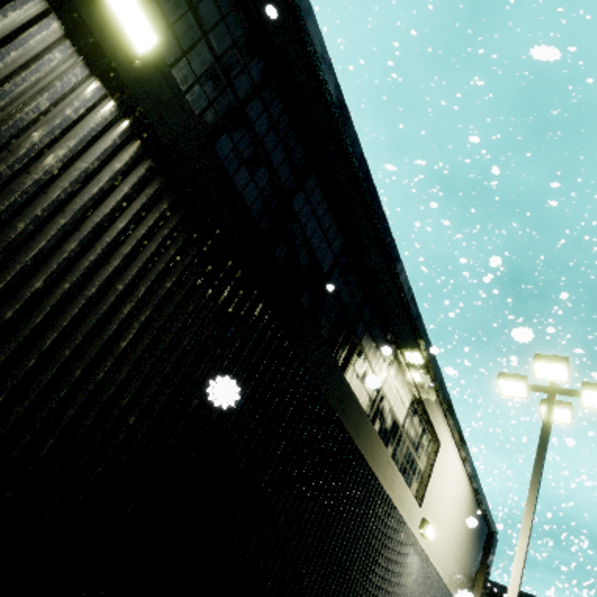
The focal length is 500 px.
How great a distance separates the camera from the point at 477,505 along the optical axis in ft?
43.9

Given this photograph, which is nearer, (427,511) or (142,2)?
(142,2)

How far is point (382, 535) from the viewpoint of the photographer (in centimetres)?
833

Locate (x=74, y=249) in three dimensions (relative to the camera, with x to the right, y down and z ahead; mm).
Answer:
(-1637, -346, 3646)

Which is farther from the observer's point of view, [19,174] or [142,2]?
[142,2]

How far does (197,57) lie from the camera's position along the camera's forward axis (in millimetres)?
4794

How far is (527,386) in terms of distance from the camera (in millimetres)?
12043

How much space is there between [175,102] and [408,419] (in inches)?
282

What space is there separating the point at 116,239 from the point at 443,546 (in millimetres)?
10539

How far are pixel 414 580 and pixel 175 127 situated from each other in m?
9.54

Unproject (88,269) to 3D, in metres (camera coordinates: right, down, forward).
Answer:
(-1.58, -0.20, 3.74)

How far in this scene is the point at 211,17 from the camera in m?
4.93

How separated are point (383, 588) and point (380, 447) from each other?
266cm

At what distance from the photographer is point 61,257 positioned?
11.7 feet

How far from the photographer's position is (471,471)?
12227 millimetres

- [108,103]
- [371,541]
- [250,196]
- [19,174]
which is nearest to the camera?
[19,174]

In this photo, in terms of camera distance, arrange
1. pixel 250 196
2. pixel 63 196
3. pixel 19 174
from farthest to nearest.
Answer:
1. pixel 250 196
2. pixel 63 196
3. pixel 19 174

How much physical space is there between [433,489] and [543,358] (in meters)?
3.79

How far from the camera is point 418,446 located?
991 cm

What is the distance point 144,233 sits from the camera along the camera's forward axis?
416 cm

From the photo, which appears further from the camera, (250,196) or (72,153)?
(250,196)

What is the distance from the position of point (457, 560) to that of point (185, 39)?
1256cm

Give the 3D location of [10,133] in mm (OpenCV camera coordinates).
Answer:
(-1866, -1053, 3274)
